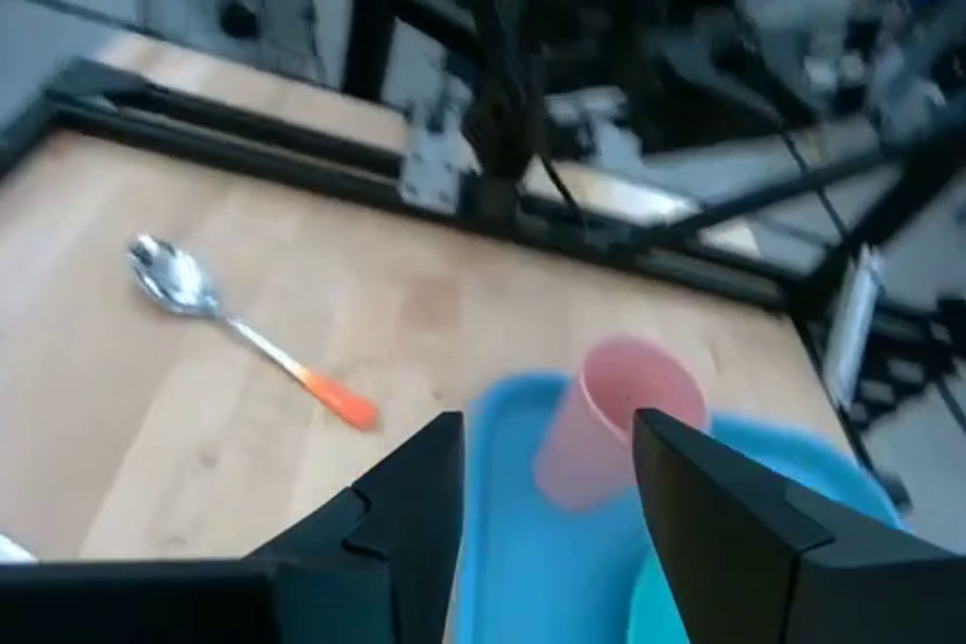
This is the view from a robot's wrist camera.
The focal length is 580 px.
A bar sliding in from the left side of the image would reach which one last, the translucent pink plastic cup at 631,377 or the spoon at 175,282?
the translucent pink plastic cup

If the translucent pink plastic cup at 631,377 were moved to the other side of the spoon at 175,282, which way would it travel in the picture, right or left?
left

